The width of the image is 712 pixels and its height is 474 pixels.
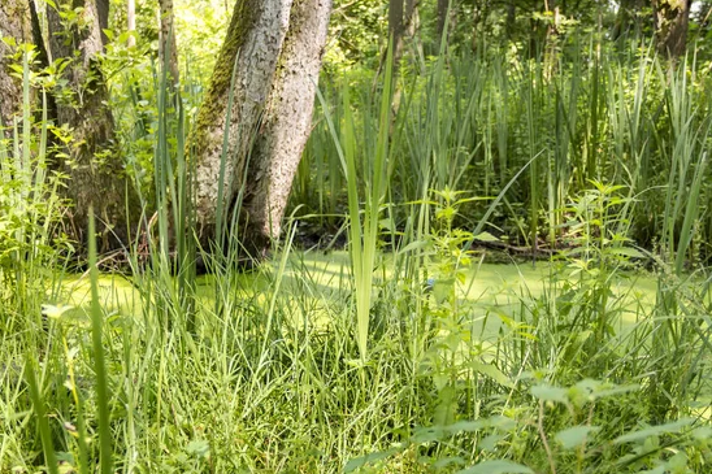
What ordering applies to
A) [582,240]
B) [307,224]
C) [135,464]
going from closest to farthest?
[135,464]
[582,240]
[307,224]

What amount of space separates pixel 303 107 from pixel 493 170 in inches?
42.4

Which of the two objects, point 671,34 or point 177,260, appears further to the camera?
point 671,34

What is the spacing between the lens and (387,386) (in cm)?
151

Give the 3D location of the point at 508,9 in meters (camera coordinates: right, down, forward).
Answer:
(2.48, -3.70, 12.18)

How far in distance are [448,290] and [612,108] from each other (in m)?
2.09

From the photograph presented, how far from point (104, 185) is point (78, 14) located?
66cm

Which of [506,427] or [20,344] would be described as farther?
[20,344]

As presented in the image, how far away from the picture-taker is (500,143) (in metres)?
3.52

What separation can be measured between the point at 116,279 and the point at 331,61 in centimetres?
670

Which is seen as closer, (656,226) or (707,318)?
(707,318)

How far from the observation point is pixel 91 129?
2973mm

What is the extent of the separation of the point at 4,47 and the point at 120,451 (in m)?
1.98

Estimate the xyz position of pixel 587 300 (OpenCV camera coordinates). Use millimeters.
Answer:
(493, 135, 1593)

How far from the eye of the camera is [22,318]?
1.72 meters

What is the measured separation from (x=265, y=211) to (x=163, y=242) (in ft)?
4.96

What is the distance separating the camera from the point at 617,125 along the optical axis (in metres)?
3.28

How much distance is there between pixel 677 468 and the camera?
0.85m

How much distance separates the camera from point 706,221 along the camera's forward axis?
10.4ft

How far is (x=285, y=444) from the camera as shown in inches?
56.1

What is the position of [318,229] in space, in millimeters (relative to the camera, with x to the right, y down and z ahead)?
(-186, -39, 3759)

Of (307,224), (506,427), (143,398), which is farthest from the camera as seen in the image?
(307,224)

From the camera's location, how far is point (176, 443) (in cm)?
130
